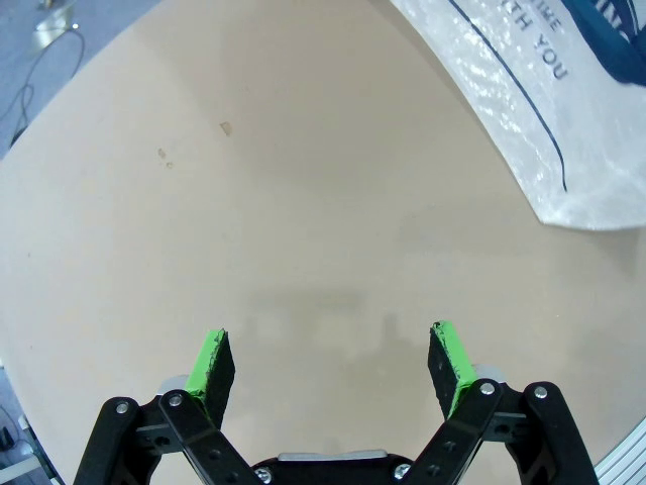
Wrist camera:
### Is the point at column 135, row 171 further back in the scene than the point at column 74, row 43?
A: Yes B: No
B: No

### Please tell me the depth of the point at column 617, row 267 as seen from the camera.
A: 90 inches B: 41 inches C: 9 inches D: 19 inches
C: 9 inches

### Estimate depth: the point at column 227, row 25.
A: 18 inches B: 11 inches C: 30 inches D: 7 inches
B: 11 inches

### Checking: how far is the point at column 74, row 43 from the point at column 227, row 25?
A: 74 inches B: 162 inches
A: 74 inches

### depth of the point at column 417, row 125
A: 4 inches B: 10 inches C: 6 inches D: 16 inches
B: 10 inches

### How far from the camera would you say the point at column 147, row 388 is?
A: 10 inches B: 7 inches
A: 10 inches

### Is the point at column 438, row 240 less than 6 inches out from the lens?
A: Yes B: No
B: No

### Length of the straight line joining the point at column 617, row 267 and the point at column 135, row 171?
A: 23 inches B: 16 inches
B: 16 inches

